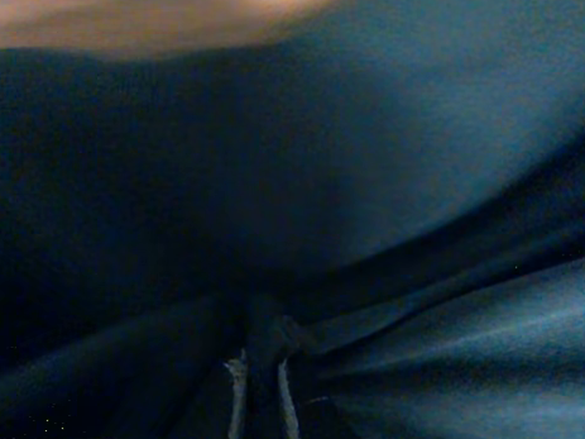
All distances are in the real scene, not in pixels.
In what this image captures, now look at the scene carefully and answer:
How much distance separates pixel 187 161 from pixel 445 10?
0.267 ft

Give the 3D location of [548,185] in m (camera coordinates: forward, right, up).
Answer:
(0.126, 0.075, 0.010)

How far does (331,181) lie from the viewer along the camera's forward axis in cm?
11.4

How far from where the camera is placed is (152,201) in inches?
4.18

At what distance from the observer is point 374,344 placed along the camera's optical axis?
118 mm

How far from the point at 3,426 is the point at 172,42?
0.363 ft

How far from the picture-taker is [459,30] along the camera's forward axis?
115 mm

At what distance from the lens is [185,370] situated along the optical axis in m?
0.108

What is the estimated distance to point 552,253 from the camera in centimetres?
12.5

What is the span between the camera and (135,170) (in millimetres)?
105

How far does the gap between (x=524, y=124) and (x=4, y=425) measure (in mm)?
166

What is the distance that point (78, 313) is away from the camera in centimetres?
10.6

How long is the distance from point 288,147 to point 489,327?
77 mm

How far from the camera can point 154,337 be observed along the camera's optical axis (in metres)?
0.109

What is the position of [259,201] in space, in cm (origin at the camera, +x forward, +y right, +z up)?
(11.0, -0.9, 0.5)

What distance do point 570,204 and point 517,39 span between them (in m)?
0.050

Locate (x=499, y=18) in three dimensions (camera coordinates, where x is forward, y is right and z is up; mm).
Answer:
(117, 57, 55)

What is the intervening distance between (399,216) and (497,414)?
6.5 cm
